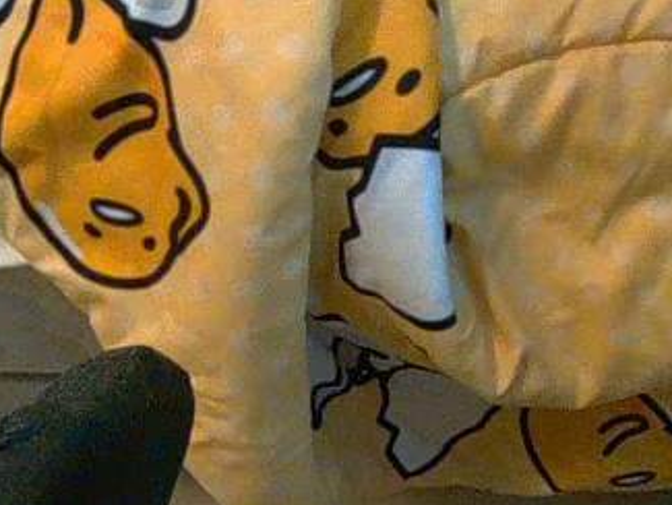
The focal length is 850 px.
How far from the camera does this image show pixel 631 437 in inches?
22.82

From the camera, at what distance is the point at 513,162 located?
0.390m

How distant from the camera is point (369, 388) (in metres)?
0.564

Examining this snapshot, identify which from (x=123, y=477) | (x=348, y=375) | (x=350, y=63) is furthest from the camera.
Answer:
(x=348, y=375)

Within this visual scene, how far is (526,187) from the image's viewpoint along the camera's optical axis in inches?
15.60

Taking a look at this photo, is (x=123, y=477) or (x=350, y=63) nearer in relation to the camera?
(x=123, y=477)

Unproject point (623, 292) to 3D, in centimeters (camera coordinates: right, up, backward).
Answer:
(13.9, -2.0, -40.0)

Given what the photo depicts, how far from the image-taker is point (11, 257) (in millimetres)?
482

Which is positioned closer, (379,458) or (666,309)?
(666,309)

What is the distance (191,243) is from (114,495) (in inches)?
12.56

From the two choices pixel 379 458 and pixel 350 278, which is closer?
pixel 350 278

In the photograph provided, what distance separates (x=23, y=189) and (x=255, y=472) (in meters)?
0.187

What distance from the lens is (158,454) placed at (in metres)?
0.090

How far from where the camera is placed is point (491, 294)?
406 millimetres

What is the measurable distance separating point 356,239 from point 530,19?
122 millimetres

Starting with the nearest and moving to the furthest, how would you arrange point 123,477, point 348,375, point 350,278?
point 123,477
point 350,278
point 348,375

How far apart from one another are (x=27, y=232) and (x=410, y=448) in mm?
306

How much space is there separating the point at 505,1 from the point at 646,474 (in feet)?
1.270

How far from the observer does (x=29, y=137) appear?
1.378ft

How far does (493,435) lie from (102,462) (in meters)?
0.555

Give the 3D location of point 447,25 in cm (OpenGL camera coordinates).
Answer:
(4.9, 9.7, -37.3)

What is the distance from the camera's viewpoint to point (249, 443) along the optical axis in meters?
0.429

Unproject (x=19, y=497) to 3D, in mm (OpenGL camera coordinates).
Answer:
(-25, -19, -67)
